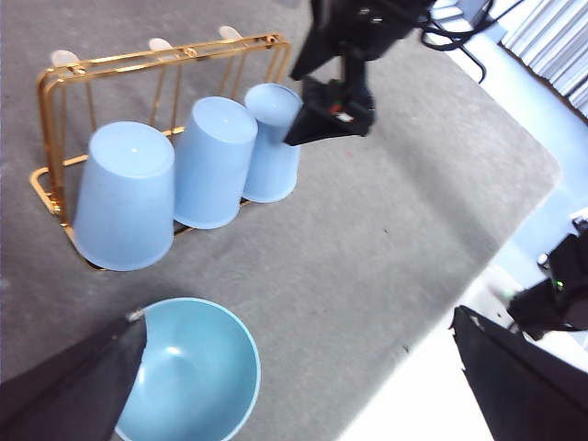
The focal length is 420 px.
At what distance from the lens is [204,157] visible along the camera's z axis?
0.354 meters

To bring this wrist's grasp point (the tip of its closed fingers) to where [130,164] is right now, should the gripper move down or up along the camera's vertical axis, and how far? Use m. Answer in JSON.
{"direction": "up", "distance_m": 0.069}

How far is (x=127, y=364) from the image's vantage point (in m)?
0.110

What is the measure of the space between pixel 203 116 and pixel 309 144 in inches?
11.23

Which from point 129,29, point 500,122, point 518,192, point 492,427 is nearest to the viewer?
point 492,427

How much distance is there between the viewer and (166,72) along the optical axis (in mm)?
583

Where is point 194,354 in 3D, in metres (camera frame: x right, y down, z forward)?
(-0.096, 0.121, 0.379)

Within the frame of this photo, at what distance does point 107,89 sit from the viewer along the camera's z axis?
530 millimetres

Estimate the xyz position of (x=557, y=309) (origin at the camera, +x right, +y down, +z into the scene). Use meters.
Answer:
(0.310, 0.107, 0.508)

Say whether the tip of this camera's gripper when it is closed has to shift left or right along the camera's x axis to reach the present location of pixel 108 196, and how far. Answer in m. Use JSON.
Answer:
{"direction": "left", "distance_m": 0.139}

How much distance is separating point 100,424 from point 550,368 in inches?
3.99

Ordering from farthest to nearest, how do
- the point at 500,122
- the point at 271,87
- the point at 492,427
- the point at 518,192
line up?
1. the point at 500,122
2. the point at 518,192
3. the point at 271,87
4. the point at 492,427

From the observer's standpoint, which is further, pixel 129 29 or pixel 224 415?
pixel 129 29

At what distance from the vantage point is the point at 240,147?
1.172ft

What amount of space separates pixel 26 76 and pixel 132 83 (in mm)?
119

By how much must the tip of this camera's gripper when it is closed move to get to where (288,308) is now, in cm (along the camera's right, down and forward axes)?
(-1.4, 6.6, 33.4)

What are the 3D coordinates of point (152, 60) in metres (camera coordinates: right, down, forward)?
(-0.193, -0.210, 0.546)

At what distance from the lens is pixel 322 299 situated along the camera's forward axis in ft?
1.575

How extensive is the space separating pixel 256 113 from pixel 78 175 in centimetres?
21.3

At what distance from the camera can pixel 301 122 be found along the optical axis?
1.239 feet

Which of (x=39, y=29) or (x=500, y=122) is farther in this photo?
(x=500, y=122)

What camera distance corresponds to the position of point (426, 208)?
0.639 meters

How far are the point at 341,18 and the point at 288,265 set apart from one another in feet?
0.879

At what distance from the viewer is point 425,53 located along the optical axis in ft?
3.026

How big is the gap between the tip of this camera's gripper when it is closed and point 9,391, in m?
0.072

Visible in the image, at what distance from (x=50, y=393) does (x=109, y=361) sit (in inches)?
0.78

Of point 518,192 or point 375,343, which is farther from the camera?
point 518,192
